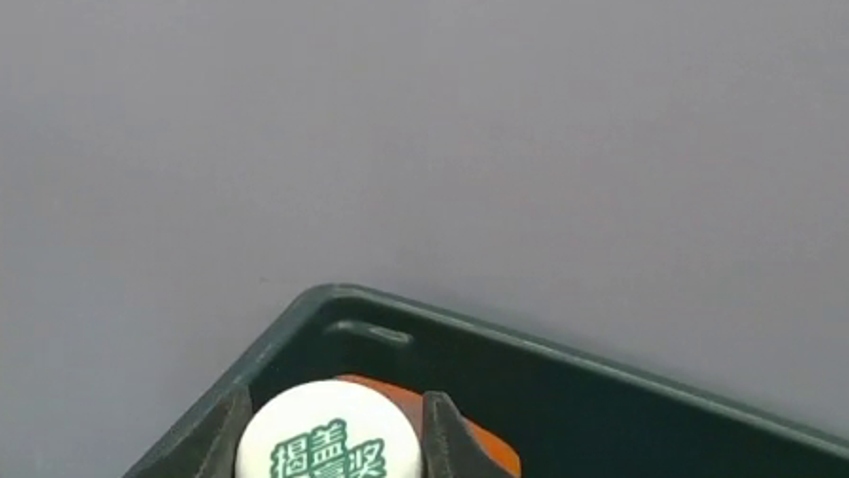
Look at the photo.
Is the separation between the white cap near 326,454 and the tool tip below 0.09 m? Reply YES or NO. YES.
